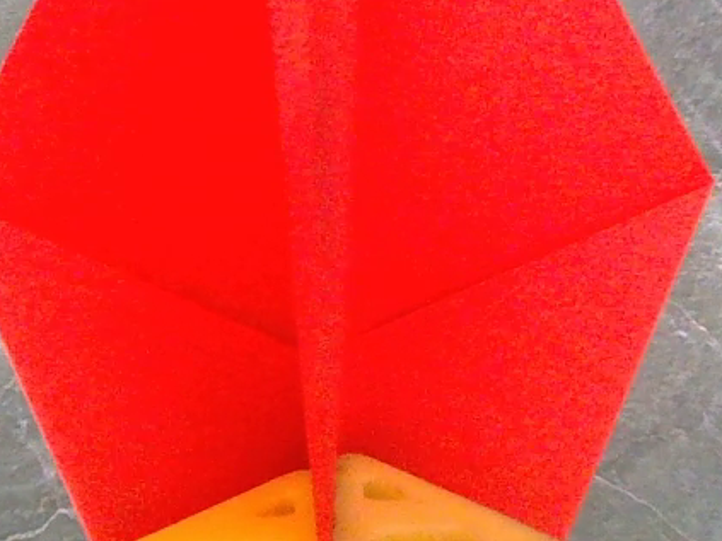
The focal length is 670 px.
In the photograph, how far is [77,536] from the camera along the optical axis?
0.347ft

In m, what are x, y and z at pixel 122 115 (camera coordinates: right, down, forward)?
(-0.033, -0.021, 0.090)

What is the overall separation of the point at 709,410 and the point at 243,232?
0.080 meters

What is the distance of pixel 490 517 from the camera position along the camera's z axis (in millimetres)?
74

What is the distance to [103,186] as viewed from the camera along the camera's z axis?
0.089m

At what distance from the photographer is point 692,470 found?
4.31 inches

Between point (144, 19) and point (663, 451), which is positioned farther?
point (663, 451)

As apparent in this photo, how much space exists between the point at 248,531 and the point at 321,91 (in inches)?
2.12

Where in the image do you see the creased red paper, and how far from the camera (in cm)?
[480, 176], 8.9 cm

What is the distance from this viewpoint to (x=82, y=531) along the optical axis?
106 millimetres

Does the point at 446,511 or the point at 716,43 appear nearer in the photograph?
the point at 446,511

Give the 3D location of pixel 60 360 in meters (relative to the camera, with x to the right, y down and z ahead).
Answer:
(-0.041, 0.012, 0.091)

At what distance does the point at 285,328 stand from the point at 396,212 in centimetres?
2.1

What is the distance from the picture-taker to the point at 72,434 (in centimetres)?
9.2

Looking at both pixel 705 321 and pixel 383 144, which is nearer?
pixel 383 144

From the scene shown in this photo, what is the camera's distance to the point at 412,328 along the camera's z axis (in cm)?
8.8

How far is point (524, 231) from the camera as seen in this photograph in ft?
0.293
